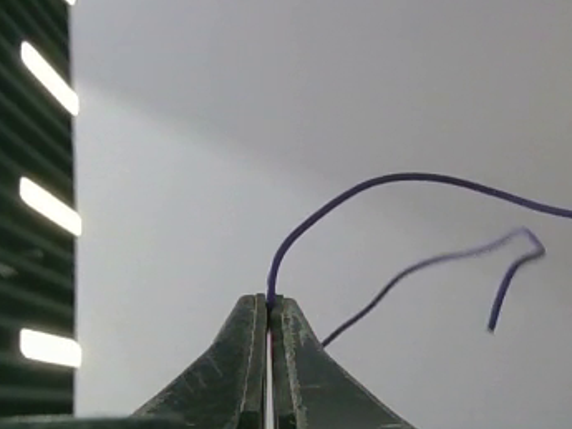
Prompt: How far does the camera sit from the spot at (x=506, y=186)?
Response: ~83.8 cm

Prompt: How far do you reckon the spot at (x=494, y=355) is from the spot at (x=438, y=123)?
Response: ~30.9 cm

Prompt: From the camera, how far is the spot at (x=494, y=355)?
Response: ~77.7 cm

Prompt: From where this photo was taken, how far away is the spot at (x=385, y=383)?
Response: ~78.2 cm

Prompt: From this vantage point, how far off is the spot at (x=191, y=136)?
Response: ~90.9 cm

